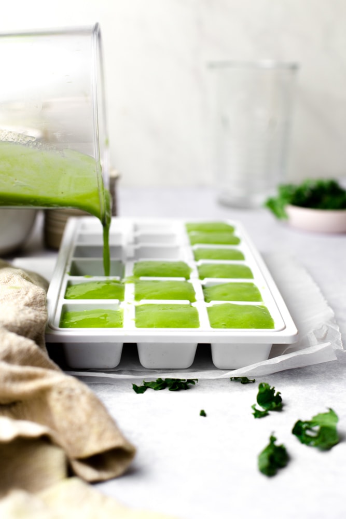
Q: How far into the scene is point (217, 42), counting from the camera?
A: About 31.0 inches.
Q: Range to the clear drinking glass at (251, 128)?
A: About 29.4 inches.
Q: Estimate the real-world distance between the green frozen cube at (239, 316) and the torn kale piece at (165, 384).
A: About 2.1 inches.
Q: Seen from the camera, which is farther off, the green frozen cube at (239, 316) or point (281, 132)?
A: Point (281, 132).
Q: Need depth of the torn kale piece at (165, 384) from the camera.
A: About 17.4 inches.
Q: In the actual world, point (281, 132) is how far from the clear drinking glass at (251, 128)?
A: About 1.0 inches.
Q: camera to point (161, 141) longer than camera to the tray filled with green liquid? True or false?
A: True.
Q: What's the distance to point (83, 337) from the camera position?
A: About 17.2 inches.
